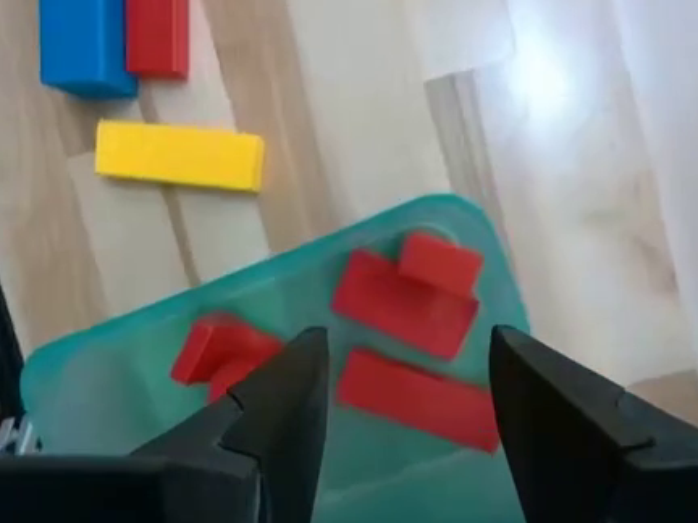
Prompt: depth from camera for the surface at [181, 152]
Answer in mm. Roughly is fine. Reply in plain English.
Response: It's 236 mm away.

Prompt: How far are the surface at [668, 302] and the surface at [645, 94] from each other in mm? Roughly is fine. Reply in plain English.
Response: About 92 mm apart.

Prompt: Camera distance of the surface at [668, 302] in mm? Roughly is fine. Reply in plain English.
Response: 232 mm or so.

